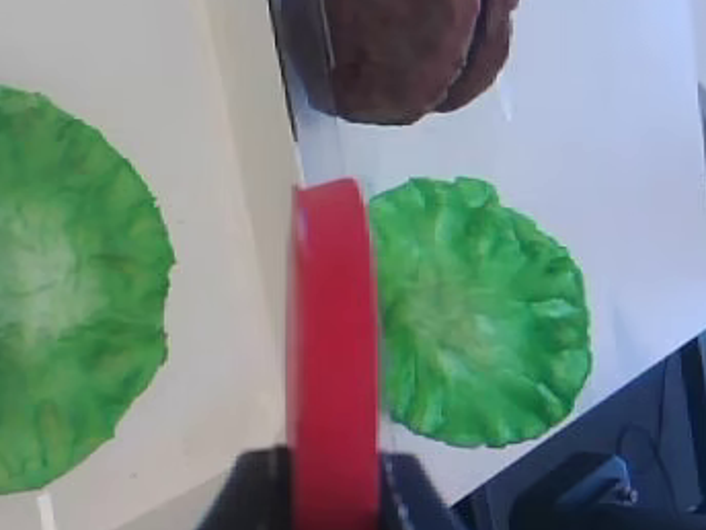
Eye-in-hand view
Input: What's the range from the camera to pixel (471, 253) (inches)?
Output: 16.4 in, roughly.
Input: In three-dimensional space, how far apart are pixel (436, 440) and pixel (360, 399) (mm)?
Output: Somewhere around 352 mm.
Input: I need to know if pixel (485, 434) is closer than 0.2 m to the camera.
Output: no
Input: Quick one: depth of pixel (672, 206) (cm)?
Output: Around 71.9 cm.
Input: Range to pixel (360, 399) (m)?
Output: Approximately 0.102 m.
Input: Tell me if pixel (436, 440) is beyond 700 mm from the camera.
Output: no
